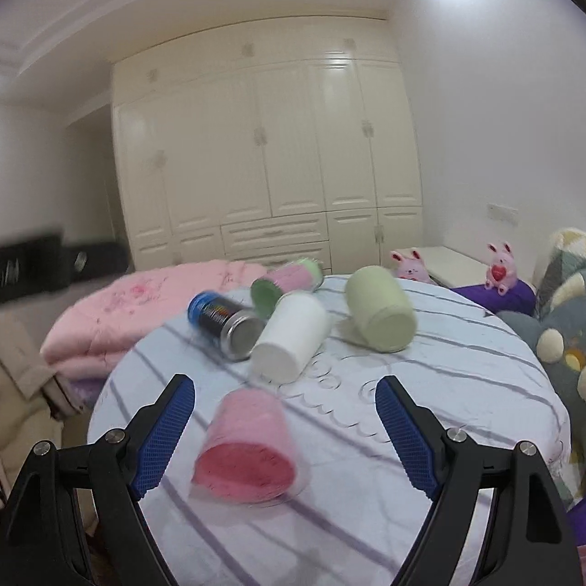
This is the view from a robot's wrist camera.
The longest measurement of the white cup is around 104 mm.
The real width of the white cup is roughly 58 mm.
